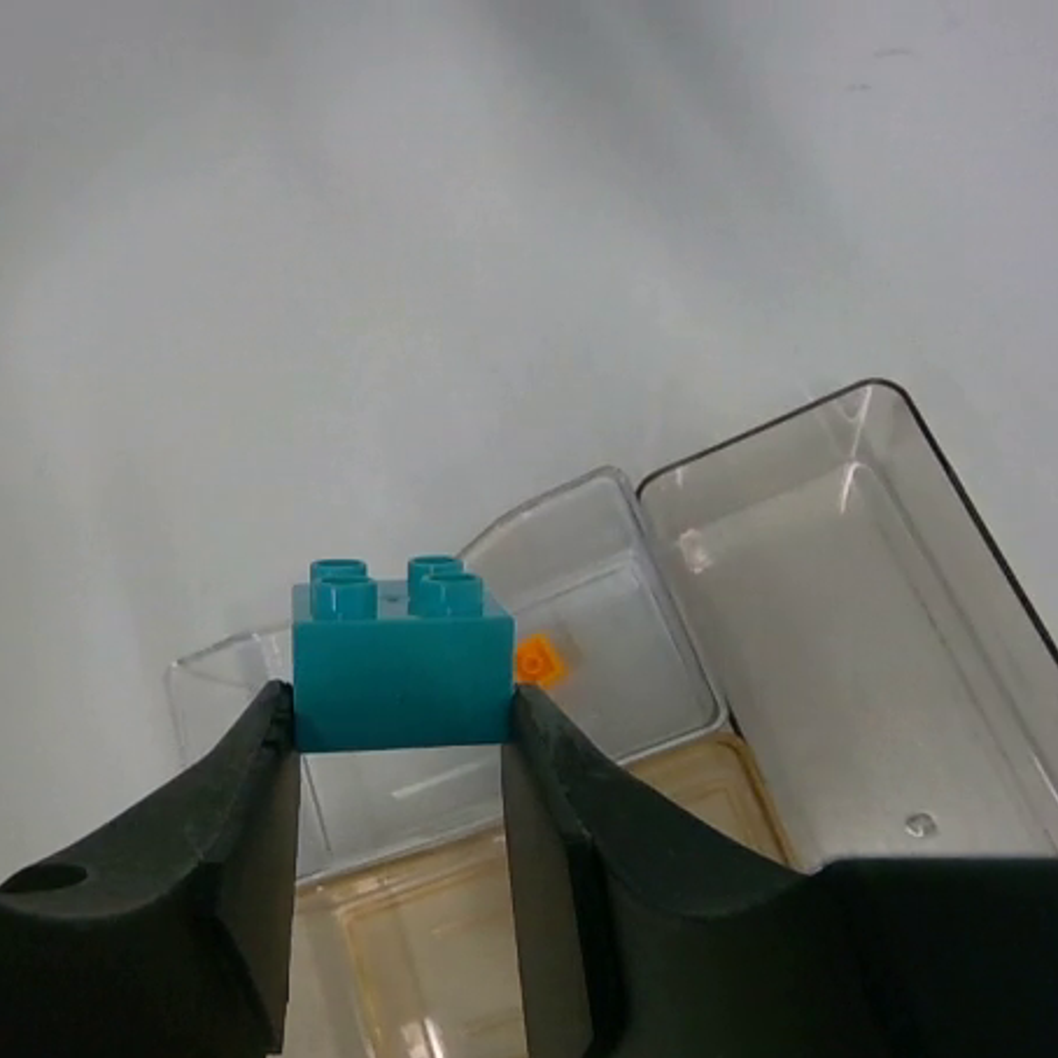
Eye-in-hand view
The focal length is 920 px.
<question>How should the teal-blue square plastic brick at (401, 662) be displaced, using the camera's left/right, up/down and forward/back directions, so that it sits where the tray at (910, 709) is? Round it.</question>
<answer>6 inches right, 1 inch down, 6 inches forward</answer>
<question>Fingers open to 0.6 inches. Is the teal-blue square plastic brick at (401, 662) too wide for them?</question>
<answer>yes</answer>
